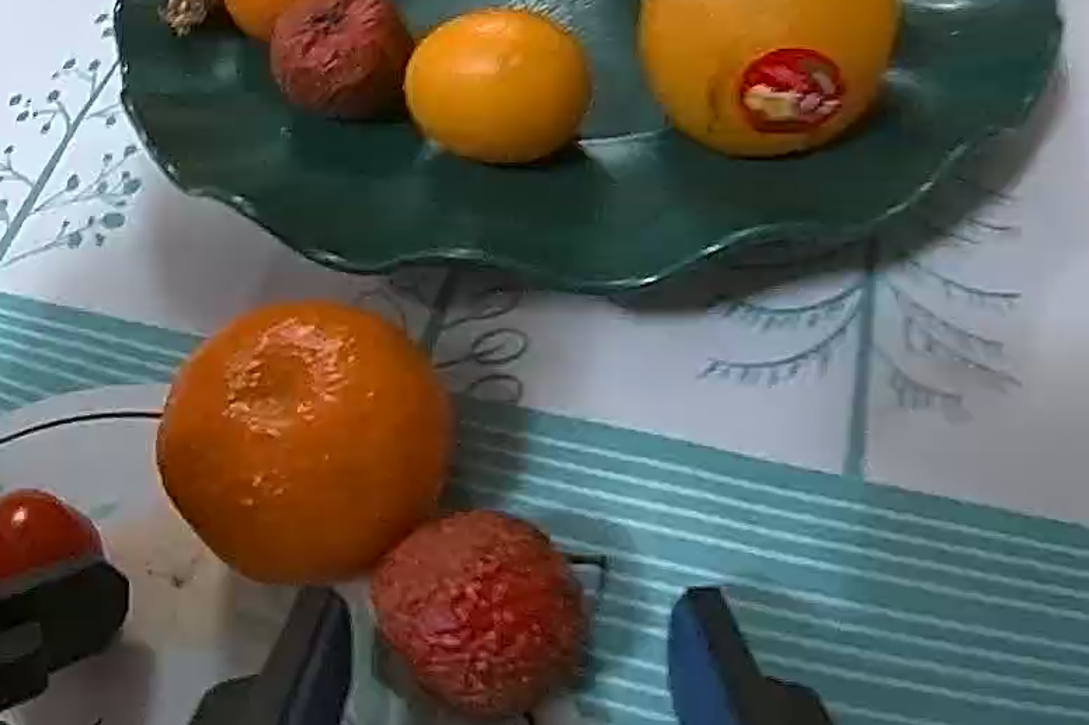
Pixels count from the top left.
Query: If a zoomed-in crop is centered on the red lychee and I want it on the cherry tomato at [30, 537] instead, which way do I slide the crop, left or right?
[A] right [B] left
Result: [B]
Query: With the camera looking straight north, which compass direction, east or west, leads from the red lychee toward the cherry tomato at [30, 537]?
[A] east [B] west
Result: [B]
